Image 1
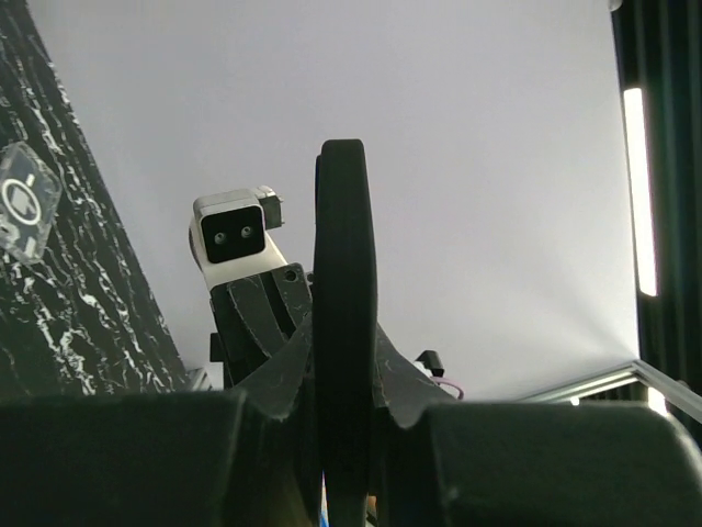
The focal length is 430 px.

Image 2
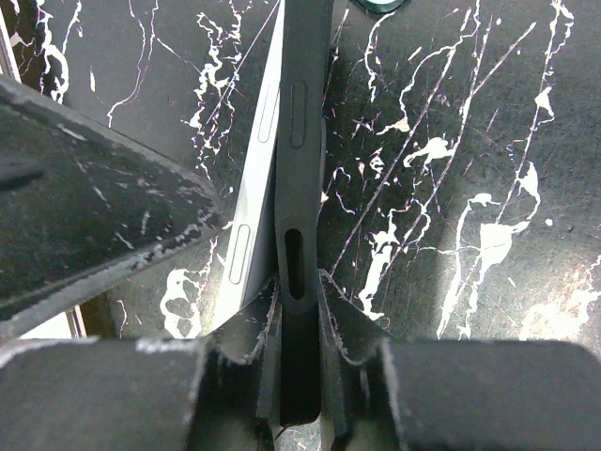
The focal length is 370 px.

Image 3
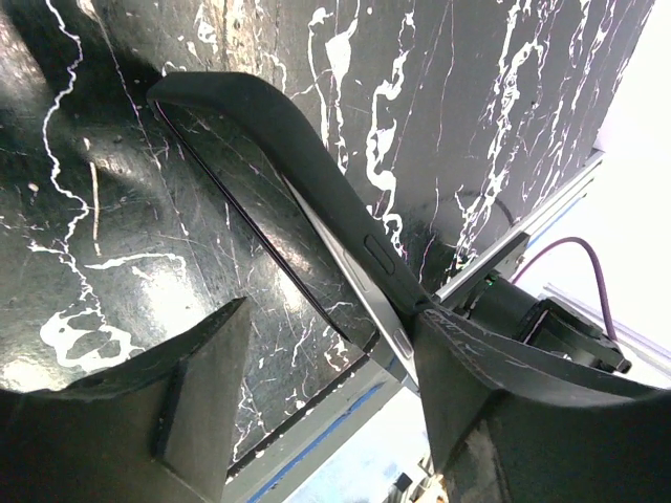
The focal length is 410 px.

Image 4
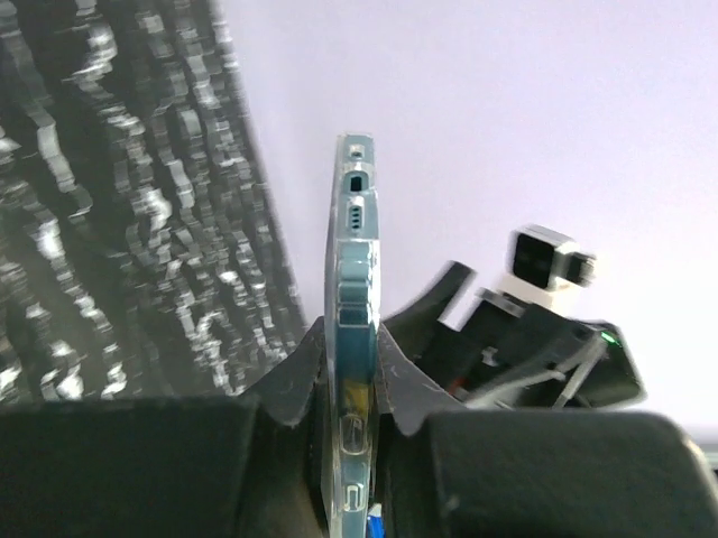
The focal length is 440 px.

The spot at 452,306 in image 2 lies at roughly 16.6 cm from the camera.
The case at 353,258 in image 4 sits 9.5 cm from the camera.
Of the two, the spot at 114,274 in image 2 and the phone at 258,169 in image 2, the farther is the phone at 258,169 in image 2.
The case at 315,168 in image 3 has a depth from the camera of 10.5 cm.
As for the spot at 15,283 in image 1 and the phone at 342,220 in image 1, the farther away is the spot at 15,283 in image 1.
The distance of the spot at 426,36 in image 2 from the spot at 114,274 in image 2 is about 16.0 cm.
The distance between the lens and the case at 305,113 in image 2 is 9.8 cm.
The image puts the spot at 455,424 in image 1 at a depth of 4.0 cm.
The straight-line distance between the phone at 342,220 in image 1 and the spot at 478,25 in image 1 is 81.0 cm.
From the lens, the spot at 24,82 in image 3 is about 10.9 cm away.
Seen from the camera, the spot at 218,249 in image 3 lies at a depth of 18.5 cm.
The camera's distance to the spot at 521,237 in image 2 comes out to 15.7 cm.
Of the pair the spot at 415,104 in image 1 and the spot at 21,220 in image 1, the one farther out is the spot at 415,104 in image 1.
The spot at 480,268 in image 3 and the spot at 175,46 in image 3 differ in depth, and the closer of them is the spot at 175,46 in image 3.
